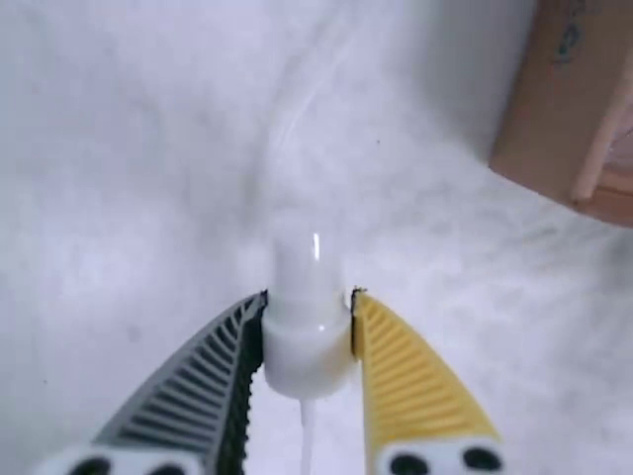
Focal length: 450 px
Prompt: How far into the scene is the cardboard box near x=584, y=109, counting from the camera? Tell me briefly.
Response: Roughly 0.103 m.

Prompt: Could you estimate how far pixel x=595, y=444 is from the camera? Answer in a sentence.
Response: It's roughly 0.191 m from the lens.

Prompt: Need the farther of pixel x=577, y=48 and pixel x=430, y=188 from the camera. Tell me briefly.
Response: pixel x=430, y=188

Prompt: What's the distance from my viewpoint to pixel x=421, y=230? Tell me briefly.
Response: Close to 0.164 m.

